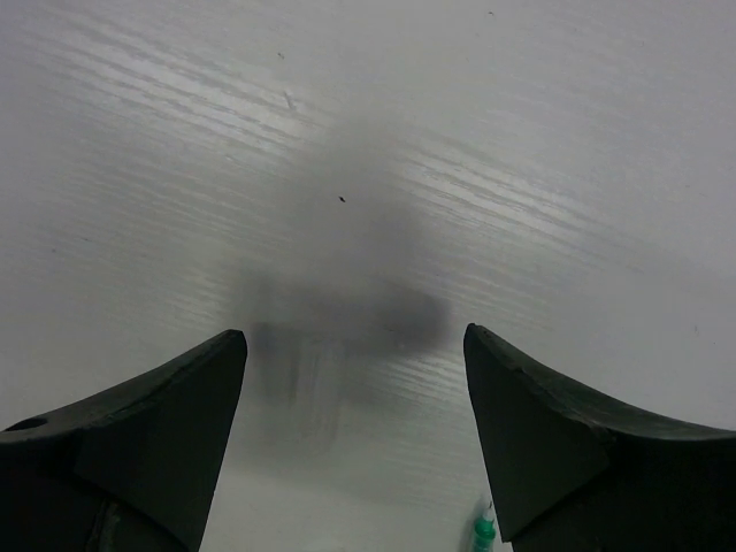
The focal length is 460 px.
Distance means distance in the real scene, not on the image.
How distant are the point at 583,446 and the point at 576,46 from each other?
130mm

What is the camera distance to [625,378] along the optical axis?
17.6cm

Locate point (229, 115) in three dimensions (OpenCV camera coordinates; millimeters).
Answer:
(-43, -50, 139)

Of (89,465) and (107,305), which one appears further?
(107,305)

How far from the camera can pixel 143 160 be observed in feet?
0.460

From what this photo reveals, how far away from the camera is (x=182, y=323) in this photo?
6.08 inches

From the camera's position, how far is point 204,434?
11.2 cm

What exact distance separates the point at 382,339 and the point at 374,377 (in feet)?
0.049

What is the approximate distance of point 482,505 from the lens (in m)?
0.185

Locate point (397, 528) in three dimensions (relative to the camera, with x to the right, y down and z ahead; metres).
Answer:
(0.011, 0.102, 0.184)

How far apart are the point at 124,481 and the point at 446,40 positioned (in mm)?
141

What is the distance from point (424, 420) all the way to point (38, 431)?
12.9cm

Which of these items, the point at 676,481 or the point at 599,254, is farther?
the point at 599,254

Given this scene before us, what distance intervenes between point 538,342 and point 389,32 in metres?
0.118

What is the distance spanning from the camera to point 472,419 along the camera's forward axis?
0.174 metres

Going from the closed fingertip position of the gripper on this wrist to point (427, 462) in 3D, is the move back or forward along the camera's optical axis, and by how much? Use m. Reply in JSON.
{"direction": "forward", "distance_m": 0.028}

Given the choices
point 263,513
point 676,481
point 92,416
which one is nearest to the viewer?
point 676,481

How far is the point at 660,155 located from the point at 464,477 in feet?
0.457

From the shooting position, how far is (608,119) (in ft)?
0.492

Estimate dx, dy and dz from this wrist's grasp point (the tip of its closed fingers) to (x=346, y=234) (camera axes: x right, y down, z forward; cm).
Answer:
(-0.3, -3.4, 0.3)

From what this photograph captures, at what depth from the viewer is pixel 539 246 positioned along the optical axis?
0.159 m

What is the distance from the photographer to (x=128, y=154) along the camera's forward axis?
13.9 cm

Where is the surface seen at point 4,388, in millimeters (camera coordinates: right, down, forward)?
(-126, 37, 154)

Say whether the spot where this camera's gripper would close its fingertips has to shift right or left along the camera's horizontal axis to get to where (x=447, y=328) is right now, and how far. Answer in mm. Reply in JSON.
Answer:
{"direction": "right", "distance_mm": 33}

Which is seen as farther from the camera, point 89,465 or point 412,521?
point 412,521

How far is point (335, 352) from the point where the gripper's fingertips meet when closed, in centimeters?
1.6

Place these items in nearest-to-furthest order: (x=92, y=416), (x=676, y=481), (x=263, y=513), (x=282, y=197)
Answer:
(x=676, y=481) < (x=92, y=416) < (x=282, y=197) < (x=263, y=513)
